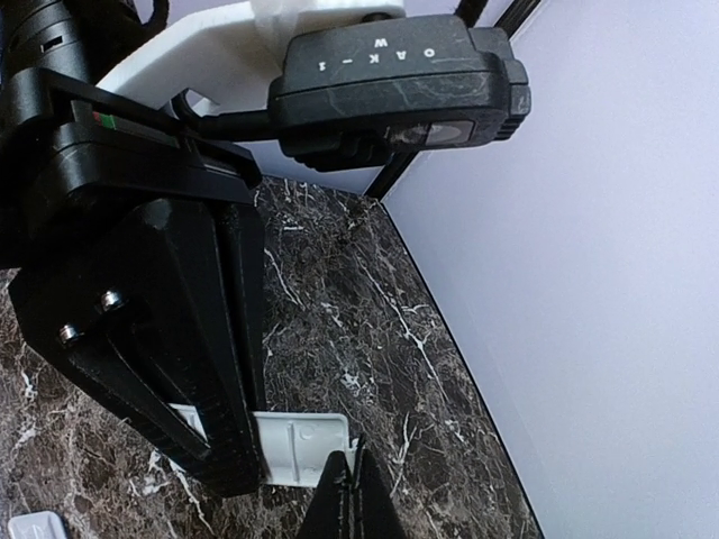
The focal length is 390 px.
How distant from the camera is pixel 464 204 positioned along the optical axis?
0.696 metres

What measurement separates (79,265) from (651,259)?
1.956 feet

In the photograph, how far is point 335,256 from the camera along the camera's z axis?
0.629 m

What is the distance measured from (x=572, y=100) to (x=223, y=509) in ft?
2.421

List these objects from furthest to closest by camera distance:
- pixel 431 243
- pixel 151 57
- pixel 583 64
pixel 431 243, pixel 583 64, pixel 151 57

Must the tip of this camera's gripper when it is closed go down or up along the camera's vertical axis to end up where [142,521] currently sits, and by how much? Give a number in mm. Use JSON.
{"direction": "down", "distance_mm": 167}

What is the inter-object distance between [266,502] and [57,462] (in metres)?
0.203

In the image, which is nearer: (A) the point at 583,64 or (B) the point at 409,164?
(A) the point at 583,64

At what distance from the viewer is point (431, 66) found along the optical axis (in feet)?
0.204

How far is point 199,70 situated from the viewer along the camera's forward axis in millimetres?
73

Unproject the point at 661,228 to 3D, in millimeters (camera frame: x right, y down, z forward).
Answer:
(434, -58, 412)

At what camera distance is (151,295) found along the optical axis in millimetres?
73

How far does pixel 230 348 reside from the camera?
0.087 metres

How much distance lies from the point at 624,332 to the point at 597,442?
0.555 ft

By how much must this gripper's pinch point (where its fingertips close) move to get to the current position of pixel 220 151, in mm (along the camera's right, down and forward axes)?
(-40, -88, 16)

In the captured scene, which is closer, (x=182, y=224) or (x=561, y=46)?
(x=182, y=224)

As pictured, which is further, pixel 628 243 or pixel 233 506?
pixel 628 243

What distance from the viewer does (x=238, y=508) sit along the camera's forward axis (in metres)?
0.308

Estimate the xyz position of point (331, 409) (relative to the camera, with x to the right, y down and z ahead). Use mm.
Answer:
(-20, 166, 440)

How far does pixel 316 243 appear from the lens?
62.3 centimetres

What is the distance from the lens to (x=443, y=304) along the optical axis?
717 millimetres

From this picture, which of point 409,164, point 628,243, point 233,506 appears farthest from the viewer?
point 409,164

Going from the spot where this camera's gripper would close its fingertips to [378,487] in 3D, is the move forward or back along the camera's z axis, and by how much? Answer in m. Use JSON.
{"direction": "back", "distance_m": 0.021}

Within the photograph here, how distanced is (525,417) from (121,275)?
635mm

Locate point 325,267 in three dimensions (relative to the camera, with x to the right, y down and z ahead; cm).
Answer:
(-3.7, -0.4, 59.7)

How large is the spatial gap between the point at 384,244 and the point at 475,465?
429 millimetres

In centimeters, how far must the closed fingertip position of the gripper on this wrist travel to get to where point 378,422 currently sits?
39.5
